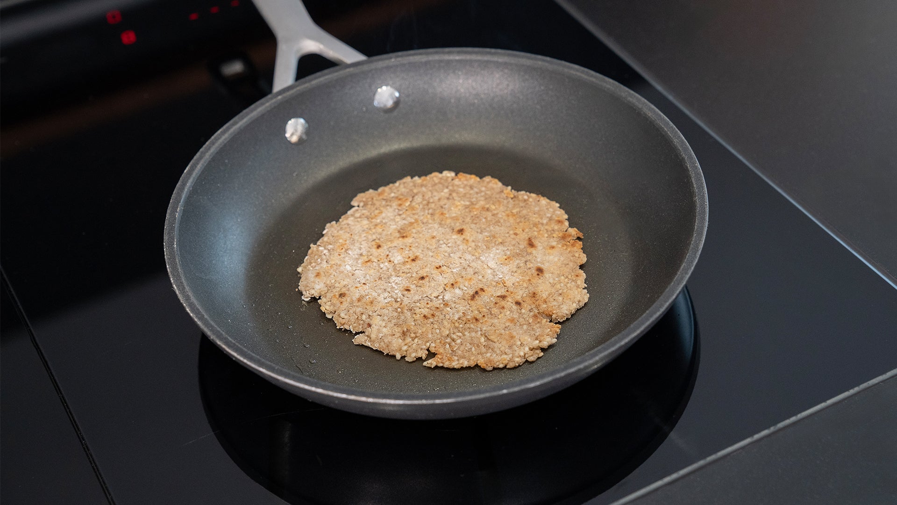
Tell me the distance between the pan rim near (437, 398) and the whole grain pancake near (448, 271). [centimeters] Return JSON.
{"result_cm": 13.1}
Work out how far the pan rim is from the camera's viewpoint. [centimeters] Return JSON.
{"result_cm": 52.2}
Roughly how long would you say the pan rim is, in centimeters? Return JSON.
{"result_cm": 25.3}
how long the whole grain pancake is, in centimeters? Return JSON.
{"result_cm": 15.2}
